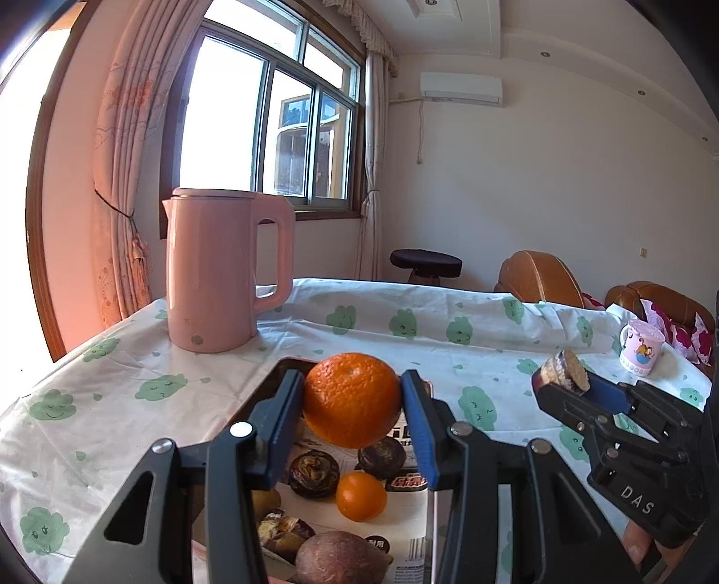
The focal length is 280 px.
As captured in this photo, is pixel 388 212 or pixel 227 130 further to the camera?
pixel 388 212

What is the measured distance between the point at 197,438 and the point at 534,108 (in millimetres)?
3047

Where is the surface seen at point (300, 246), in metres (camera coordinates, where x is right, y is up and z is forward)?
(-0.321, 0.384, 1.692)

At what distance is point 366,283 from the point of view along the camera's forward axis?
0.470 metres

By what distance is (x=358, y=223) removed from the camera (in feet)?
7.702

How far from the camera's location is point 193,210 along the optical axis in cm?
27.8

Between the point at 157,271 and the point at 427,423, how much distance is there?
3.615 ft

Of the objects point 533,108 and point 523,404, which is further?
point 533,108

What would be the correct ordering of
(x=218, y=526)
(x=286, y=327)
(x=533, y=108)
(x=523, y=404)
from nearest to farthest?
(x=218, y=526), (x=523, y=404), (x=286, y=327), (x=533, y=108)

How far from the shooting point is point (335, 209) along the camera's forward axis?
205.2 cm

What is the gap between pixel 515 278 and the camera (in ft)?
5.169

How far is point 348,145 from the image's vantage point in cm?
206.7

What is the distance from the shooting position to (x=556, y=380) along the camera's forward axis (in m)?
0.127

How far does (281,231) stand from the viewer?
0.354 meters

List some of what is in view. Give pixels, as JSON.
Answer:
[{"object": "tray", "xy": [288, 364]}, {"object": "brown round fruit", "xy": [342, 559]}]

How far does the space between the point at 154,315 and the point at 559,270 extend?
1.686 m

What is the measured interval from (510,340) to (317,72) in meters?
2.209

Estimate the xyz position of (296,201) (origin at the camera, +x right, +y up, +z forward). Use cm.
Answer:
(-35.6, 68.9, 167.1)
